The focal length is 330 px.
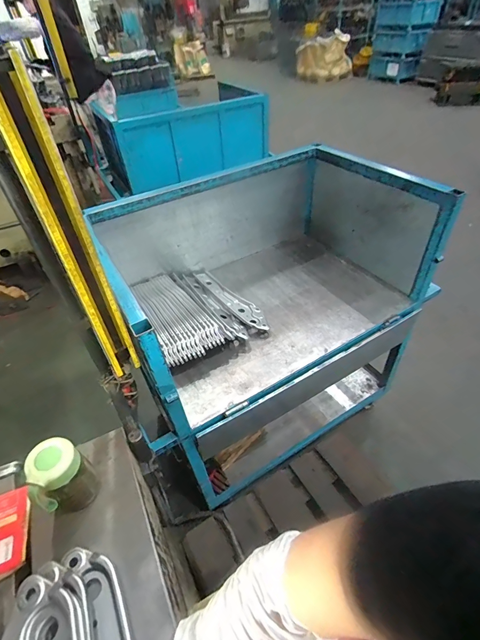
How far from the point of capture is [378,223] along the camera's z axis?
1.26 metres

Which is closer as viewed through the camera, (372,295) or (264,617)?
(264,617)

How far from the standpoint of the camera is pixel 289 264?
1492mm

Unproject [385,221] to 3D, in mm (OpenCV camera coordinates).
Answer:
(540, -365, 1232)

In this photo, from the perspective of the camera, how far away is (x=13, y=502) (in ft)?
1.77

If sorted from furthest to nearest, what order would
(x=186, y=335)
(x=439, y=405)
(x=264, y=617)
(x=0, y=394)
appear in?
1. (x=0, y=394)
2. (x=439, y=405)
3. (x=186, y=335)
4. (x=264, y=617)

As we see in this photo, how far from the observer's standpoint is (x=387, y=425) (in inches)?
65.04

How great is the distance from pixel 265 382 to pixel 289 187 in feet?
3.15

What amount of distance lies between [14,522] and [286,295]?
3.521ft

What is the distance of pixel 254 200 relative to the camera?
1.47 meters

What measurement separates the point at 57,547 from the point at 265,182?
4.853 feet

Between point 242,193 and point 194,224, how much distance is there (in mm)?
266

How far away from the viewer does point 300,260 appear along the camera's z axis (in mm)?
1510

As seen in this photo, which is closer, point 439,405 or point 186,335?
point 186,335

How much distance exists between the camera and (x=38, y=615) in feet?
1.32

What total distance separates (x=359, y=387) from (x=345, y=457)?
0.36 metres

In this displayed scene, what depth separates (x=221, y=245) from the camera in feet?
4.77

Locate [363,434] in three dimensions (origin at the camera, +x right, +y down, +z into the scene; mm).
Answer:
(600, 556, 1613)

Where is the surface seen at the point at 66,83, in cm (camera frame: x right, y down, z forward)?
(-110.3, -149.9, 209.9)

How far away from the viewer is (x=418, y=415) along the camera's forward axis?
1711mm

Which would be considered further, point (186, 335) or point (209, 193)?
point (209, 193)

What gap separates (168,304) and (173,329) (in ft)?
0.44

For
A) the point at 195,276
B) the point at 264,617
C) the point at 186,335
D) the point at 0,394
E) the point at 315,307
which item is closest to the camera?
the point at 264,617
